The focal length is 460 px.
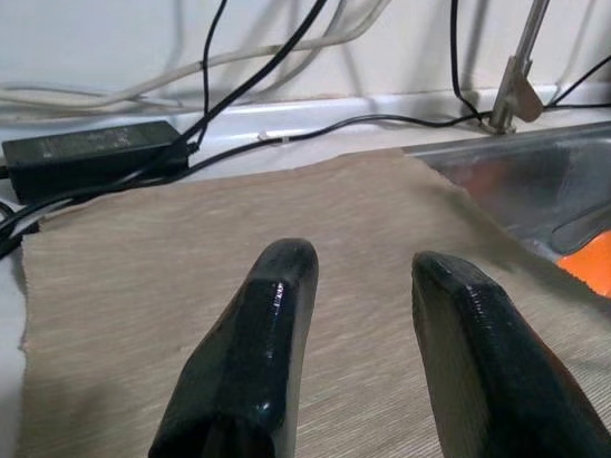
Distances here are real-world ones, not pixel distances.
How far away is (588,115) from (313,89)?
0.456 meters

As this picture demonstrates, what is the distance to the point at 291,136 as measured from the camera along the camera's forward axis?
483 millimetres

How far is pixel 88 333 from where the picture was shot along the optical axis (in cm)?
24.7

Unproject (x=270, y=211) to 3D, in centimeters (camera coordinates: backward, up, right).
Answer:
(-36.1, 1.4, -2.7)

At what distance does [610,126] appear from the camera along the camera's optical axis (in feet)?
2.052

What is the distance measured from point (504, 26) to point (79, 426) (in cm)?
62.3

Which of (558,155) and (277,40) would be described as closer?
(277,40)

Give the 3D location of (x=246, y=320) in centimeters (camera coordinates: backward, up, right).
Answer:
(-6.9, -1.4, -0.9)

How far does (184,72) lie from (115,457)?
1.010 feet

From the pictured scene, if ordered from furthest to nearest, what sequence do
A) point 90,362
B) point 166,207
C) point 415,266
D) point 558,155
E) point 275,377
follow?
point 558,155, point 166,207, point 90,362, point 415,266, point 275,377

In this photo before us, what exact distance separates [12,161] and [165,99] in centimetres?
13.5

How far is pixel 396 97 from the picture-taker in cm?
55.2

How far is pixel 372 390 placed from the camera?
228 mm

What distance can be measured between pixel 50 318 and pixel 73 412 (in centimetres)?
6.7

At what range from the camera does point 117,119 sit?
40.7 centimetres

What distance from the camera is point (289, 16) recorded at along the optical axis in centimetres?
44.1

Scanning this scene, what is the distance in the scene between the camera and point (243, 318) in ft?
0.228

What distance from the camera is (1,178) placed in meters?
0.356

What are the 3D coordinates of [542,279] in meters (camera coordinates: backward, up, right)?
(-0.309, -0.035, 0.166)

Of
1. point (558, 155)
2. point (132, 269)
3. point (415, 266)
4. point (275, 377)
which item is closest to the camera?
point (275, 377)

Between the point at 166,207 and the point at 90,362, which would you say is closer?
the point at 90,362

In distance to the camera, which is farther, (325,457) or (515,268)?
(515,268)

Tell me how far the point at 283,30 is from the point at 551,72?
0.446 m
